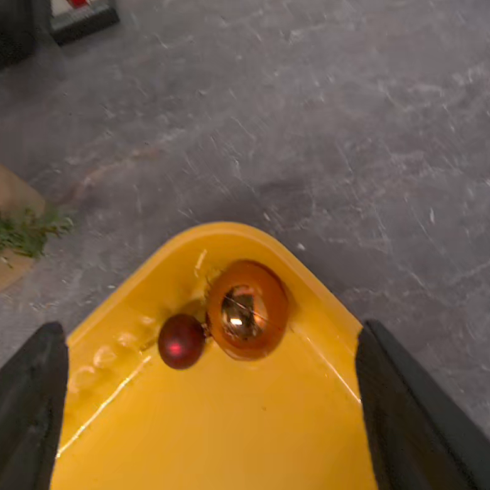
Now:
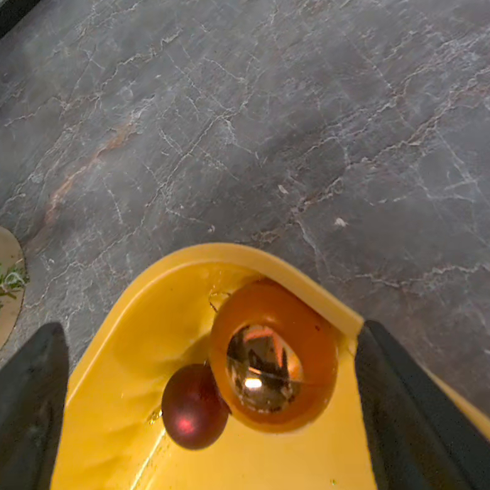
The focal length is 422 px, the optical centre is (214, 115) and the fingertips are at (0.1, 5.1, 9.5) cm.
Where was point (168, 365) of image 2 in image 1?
[165, 311]
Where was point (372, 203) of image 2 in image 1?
[324, 240]
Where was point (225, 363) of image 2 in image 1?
[220, 306]
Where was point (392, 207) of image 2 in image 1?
[336, 245]
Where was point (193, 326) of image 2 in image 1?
[190, 288]
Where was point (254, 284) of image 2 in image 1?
[245, 263]
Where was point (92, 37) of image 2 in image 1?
[142, 71]
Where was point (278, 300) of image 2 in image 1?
[260, 275]
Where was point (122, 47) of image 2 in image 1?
[166, 86]
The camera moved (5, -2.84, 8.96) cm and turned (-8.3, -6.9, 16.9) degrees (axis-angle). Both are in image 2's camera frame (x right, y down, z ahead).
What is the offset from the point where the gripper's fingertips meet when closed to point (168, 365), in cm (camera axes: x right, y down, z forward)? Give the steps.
In image 1: (165, 311)
Lens distortion: small
With the camera's turn undone = (165, 311) rotated by (8.3, 6.9, -16.9) degrees = (264, 240)
Parallax in y = 240 − 365 = -125 px
Pixels from centre = 240 − 115 = 125 px
Depth = (focal length × move down − pixels from centre × move ahead) / parallax = (422 × (-2.84) − 125 × 8.96) / (-125) = (-1198.48 − 1120) / (-125) = -2318.48 / (-125) = 18.5 cm
Right of the camera ≈ -2.0 cm
Down from the camera ≈ 10.2 cm
Offset = (right, down, depth) − fingertips = (-2.0, 10.2, 18.5) − (0.1, 5.1, 9.5) = (-2.1, 5.1, 9.0) cm
Between the fingers? no
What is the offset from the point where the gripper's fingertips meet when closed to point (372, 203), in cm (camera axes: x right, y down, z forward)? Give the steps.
In image 1: (324, 240)
Lens distortion: small, but non-square pixels can throw off triangulation
Depth ≈ 18.5 cm
Right of the camera ≈ 7.0 cm
Down from the camera ≈ 3.6 cm
Offset = (right, down, depth) − fingertips = (7.0, 3.6, 18.5) − (0.1, 5.1, 9.5) = (6.9, -1.5, 9.0) cm
Between the fingers? no
